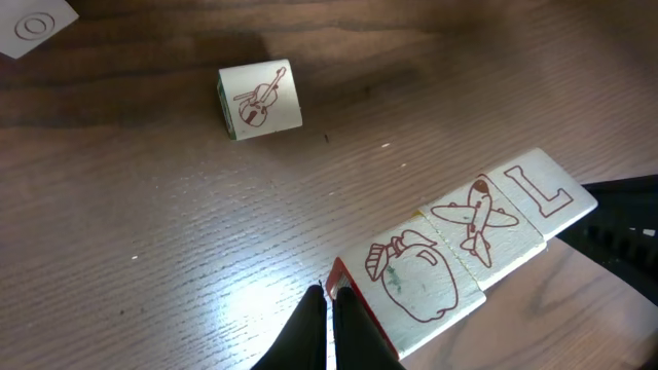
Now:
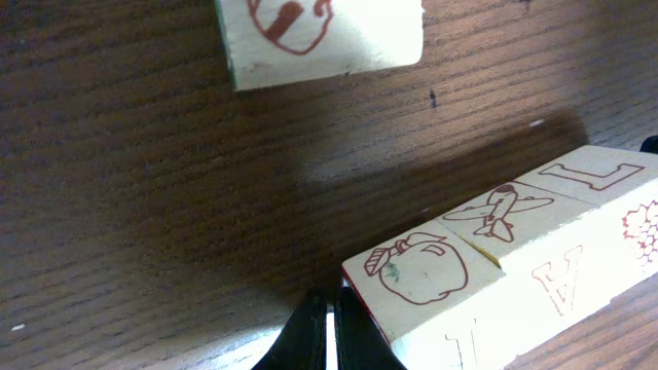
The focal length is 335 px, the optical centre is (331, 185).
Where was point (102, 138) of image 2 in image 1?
[174, 165]
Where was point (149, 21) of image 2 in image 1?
[195, 115]
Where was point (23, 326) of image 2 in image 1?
[136, 257]
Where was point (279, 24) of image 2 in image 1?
[249, 118]
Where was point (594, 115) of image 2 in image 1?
[419, 139]
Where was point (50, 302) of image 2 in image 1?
[149, 245]
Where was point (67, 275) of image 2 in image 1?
[156, 231]
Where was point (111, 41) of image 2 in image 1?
[179, 125]
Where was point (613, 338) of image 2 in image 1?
hidden
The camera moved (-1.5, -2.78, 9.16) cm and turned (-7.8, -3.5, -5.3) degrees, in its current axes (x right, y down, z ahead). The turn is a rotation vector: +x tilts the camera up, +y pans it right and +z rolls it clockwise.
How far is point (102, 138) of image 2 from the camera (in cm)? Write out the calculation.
In image 1: (174, 165)
Lens distortion: small
Without the rotation = (174, 165) rotated by (7.8, 3.5, 5.3) degrees = (200, 106)
Shift in x = 200 - 102 = 98 px
Pixels from centre = 200 - 331 = -131 px
Depth = (focal length * move right - pixels from centre * move ahead) / shift = (335 * (-1.5) - (-131) * 9.16) / 98 = (-502.5 - (-1199.96)) / 98 = 697.46 / 98 = 7.1 cm
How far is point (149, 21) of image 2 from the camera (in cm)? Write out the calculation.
In image 1: (195, 115)
Lens distortion: small
Without the rotation = (195, 115) rotated by (7.8, 3.5, 5.3) degrees = (223, 56)
Shift in x = 223 - 149 = 74 px
Pixels from centre = 223 - 331 = -108 px
Depth = (focal length * move right - pixels from centre * move ahead) / shift = (335 * (-1.5) - (-108) * 9.16) / 74 = (-502.5 - (-989.28)) / 74 = 486.78 / 74 = 6.6 cm
